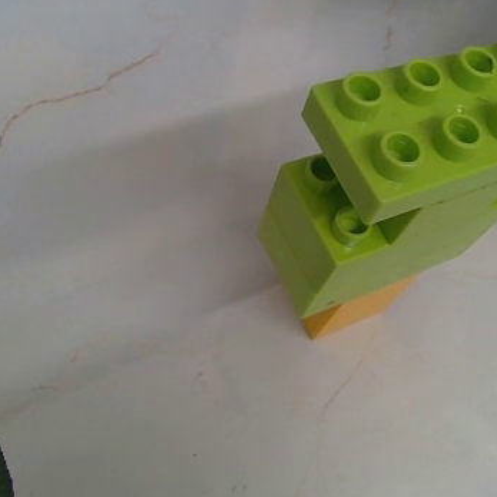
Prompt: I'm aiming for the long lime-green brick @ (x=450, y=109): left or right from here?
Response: Easy: right.

